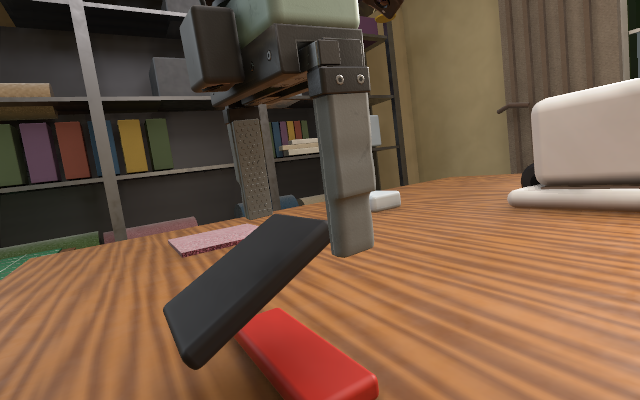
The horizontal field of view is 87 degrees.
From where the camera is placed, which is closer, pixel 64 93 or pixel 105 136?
pixel 105 136

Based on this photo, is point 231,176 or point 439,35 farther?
point 439,35

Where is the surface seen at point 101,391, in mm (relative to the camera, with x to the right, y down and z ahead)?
(-199, 174, 307)

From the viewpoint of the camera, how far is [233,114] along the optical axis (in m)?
0.246

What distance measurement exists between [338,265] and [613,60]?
2957 millimetres

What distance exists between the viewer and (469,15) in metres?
3.423

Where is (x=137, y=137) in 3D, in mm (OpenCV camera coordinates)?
(-1258, -431, 2321)

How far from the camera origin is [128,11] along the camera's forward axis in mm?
2186

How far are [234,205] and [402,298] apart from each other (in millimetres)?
2679

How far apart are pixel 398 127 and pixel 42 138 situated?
2.840 m

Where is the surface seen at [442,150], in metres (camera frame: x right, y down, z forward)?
(1.443, -0.583, 3.966)

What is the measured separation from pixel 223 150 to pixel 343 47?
290.9cm

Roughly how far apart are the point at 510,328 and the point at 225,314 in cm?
26.8

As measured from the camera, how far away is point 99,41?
2432 mm

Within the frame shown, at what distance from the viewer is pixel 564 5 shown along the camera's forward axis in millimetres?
2578

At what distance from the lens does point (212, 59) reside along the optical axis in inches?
6.44

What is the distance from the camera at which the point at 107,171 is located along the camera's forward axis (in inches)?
83.66

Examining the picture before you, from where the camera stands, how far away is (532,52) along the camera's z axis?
2.835 m

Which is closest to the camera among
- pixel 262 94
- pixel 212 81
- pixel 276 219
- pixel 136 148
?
pixel 212 81

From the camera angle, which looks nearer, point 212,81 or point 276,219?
point 212,81

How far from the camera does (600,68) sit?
8.104ft

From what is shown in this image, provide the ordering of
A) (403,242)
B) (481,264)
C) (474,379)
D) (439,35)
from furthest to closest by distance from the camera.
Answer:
(439,35) → (403,242) → (481,264) → (474,379)

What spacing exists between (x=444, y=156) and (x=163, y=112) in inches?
118.06
